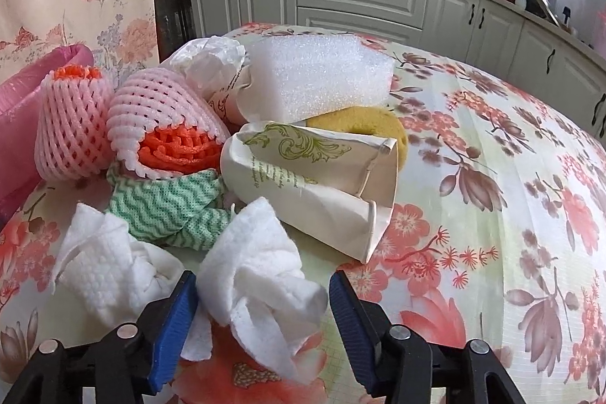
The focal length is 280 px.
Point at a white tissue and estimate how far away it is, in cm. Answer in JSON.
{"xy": [252, 286], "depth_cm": 10.0}
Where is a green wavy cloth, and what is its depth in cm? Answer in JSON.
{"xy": [176, 212], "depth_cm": 13.9}
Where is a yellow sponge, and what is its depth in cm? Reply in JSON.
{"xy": [354, 120], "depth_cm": 17.2}
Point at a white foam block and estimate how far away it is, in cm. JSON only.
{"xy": [303, 76], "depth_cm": 14.9}
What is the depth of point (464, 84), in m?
0.283
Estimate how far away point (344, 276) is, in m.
0.107
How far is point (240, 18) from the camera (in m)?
1.507
